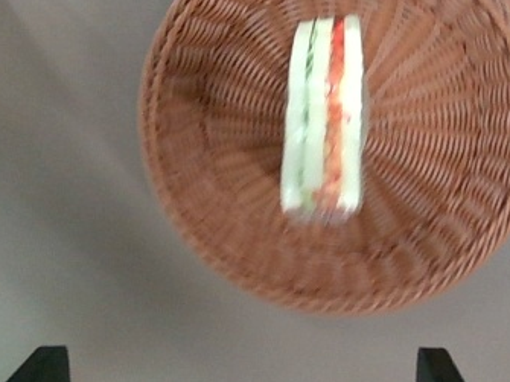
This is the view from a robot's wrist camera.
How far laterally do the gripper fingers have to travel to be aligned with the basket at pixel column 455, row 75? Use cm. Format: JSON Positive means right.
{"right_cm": 13.8}
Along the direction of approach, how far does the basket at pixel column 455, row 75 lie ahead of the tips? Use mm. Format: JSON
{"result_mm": 300}
